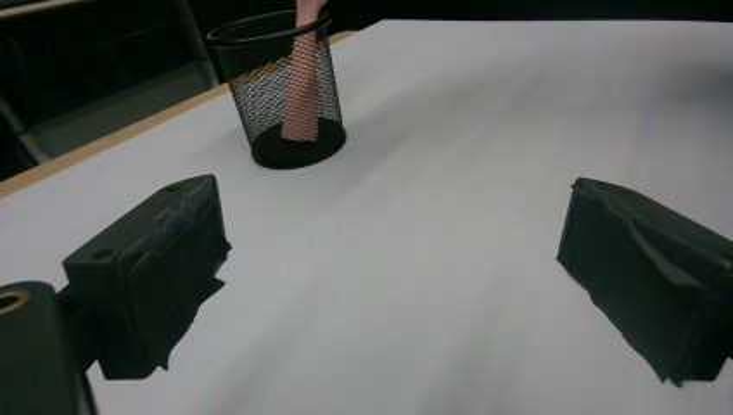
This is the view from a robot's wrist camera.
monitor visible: no
the spot at pixel 377,270 camera range (m): 0.20
the spot at pixel 294,44 → the spot at pixel 163,78 length (m): 1.75
